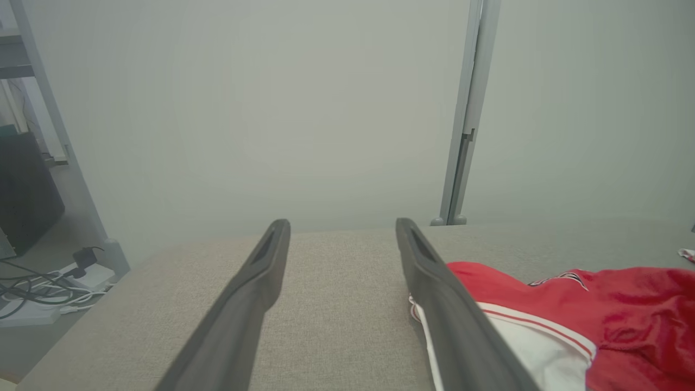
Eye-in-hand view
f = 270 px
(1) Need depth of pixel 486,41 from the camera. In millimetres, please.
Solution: ~630 millimetres
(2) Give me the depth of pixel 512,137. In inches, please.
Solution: ~29 inches
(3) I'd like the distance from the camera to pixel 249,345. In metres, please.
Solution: ~0.07 metres
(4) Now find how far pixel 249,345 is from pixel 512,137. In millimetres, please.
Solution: ~854 millimetres
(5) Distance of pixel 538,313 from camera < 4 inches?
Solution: No
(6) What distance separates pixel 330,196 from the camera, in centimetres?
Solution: ~75 centimetres
